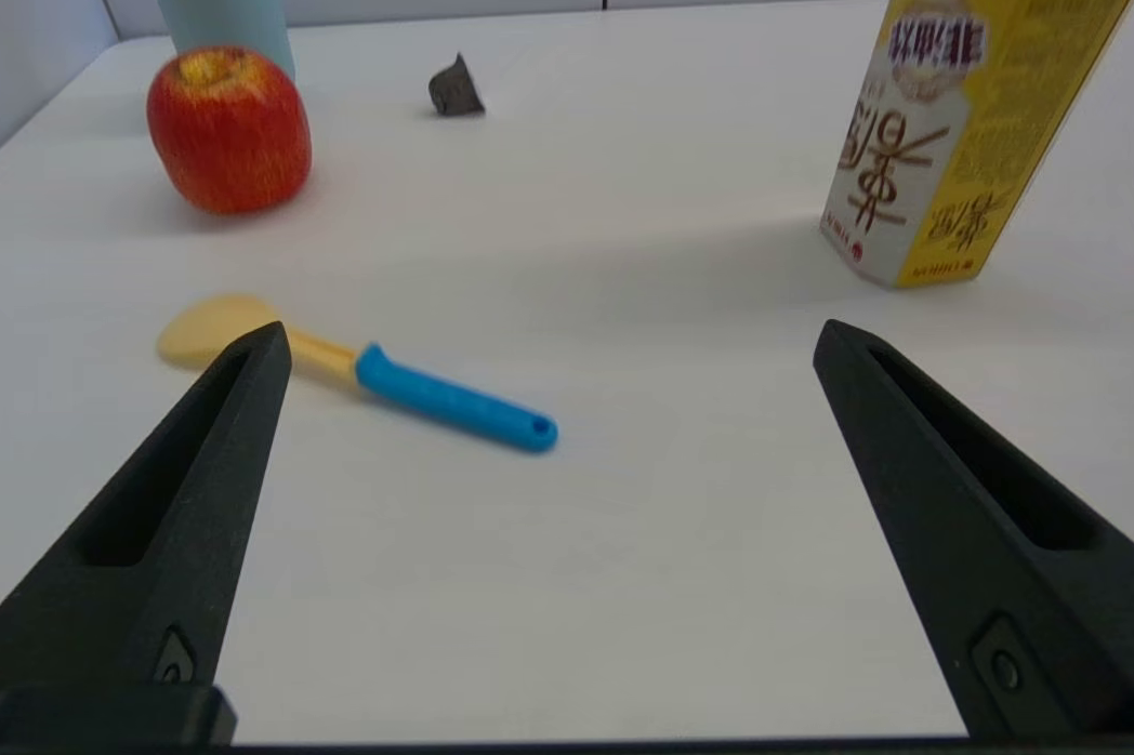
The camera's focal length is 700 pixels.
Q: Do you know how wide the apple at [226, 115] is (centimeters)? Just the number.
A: 7
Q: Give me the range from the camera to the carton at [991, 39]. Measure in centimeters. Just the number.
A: 23
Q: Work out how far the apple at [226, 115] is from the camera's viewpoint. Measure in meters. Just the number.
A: 0.33
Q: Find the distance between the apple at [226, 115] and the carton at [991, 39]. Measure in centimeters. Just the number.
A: 31
